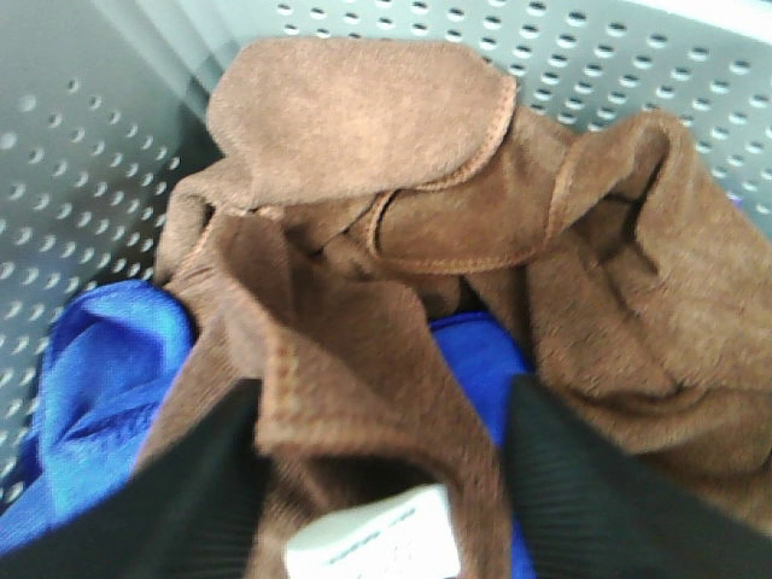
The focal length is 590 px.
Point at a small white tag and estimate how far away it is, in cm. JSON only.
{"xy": [392, 537], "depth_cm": 12.2}
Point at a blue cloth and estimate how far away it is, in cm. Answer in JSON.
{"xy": [122, 340], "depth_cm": 19.3}
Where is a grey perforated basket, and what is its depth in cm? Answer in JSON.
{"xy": [109, 81], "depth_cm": 16.8}
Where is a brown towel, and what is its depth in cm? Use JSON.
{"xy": [598, 241], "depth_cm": 20.1}
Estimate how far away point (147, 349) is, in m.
0.195
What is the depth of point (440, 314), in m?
0.209
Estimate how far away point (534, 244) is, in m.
0.196
